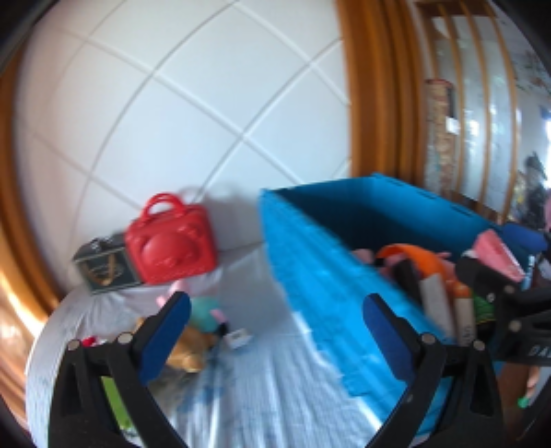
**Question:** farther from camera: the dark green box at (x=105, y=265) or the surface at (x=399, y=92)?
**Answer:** The surface at (x=399, y=92)

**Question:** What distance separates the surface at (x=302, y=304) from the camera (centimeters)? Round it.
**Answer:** 43 cm

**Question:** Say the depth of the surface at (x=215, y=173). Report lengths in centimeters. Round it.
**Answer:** 72 cm

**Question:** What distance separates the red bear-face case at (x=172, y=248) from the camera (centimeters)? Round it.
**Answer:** 60 cm

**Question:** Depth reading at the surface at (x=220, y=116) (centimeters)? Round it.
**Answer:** 64 cm

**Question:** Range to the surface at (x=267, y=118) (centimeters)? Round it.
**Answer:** 69 cm

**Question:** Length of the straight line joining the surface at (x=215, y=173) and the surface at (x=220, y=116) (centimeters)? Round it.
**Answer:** 21 cm

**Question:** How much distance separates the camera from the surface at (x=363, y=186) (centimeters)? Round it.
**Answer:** 63 cm

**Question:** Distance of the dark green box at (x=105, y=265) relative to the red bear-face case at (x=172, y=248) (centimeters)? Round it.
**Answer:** 30 cm

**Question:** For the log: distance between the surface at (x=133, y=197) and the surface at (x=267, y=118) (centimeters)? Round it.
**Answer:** 57 cm

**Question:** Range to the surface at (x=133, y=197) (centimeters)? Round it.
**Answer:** 64 cm

